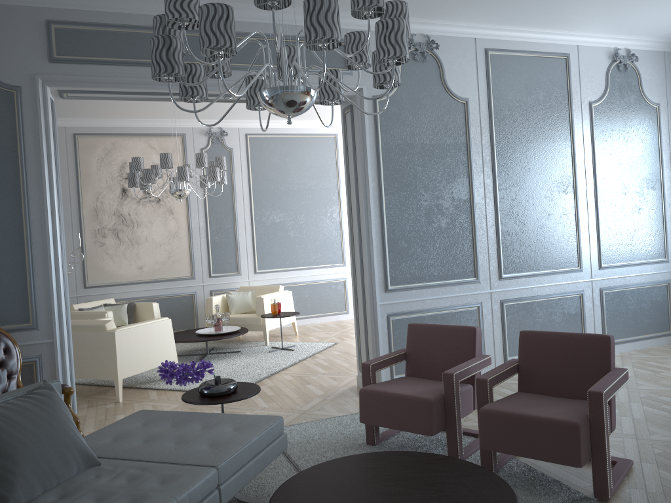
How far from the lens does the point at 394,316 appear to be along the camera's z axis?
4.28 metres

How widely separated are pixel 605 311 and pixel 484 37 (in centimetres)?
252

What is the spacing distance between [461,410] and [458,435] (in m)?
0.19

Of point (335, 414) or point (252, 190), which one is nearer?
point (335, 414)

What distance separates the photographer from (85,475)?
212 cm

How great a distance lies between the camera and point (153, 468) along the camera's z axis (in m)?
2.14

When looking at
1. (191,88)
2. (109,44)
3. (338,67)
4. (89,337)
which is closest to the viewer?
(191,88)

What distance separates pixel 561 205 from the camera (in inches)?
191

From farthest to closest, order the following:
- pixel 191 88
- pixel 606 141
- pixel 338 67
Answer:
pixel 606 141 > pixel 338 67 > pixel 191 88

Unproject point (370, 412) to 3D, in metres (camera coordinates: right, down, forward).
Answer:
(0.18, 0.90, 3.04)

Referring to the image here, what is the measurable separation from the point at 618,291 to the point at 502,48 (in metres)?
2.32

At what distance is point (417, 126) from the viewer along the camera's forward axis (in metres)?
4.38

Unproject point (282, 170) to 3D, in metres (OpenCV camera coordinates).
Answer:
(-0.71, -0.95, 7.77)

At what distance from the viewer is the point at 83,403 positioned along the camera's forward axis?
14.9 ft

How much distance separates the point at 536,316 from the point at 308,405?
6.65ft

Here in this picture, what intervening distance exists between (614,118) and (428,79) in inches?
72.9

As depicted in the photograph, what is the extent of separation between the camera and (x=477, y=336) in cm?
322

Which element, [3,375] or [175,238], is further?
[175,238]

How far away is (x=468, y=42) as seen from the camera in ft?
14.9

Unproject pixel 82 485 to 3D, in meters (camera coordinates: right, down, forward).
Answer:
(-0.88, 0.85, 2.02)

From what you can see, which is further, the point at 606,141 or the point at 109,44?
the point at 606,141

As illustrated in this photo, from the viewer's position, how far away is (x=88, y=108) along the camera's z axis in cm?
637

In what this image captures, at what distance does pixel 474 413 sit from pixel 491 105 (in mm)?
2376
